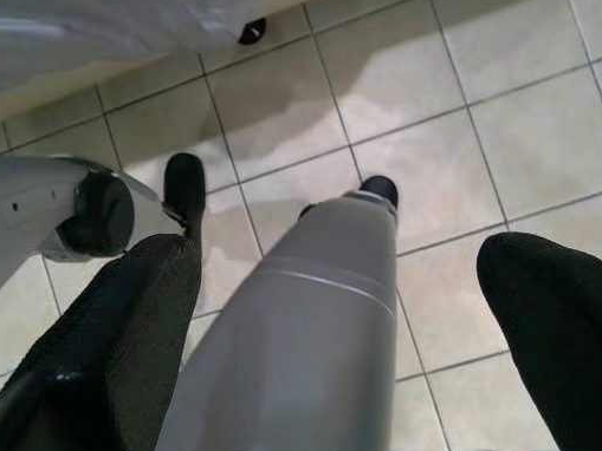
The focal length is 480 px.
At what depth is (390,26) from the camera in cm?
65.2

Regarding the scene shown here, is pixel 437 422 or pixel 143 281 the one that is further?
pixel 437 422

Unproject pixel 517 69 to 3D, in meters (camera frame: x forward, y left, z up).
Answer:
(0.639, -0.295, 0.214)

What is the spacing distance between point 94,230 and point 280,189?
33.7 centimetres

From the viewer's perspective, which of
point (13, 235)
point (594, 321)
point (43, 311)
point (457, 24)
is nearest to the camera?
point (594, 321)

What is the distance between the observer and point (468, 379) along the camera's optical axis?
681 mm

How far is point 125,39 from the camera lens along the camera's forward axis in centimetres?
43.8

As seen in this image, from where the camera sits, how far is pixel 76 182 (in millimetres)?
388

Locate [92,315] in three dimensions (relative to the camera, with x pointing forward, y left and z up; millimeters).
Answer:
(67, 29, -13)

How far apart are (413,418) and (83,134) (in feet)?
2.128

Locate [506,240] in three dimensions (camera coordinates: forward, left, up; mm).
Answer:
(94, -41, -3)

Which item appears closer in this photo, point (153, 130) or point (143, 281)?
point (143, 281)

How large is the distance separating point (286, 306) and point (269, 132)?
54.5 centimetres

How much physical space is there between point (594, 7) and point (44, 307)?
35.68 inches

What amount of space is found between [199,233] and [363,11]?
15.40 inches

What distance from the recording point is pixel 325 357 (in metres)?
0.152

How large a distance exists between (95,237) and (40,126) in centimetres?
43.7

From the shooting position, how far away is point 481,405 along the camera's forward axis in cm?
68.2

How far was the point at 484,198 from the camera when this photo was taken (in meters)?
0.661

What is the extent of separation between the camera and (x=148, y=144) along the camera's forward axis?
2.343 ft

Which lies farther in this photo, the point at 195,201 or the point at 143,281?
the point at 195,201

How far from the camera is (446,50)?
647mm

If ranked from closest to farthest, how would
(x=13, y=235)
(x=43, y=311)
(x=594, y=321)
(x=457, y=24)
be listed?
(x=594, y=321), (x=13, y=235), (x=457, y=24), (x=43, y=311)
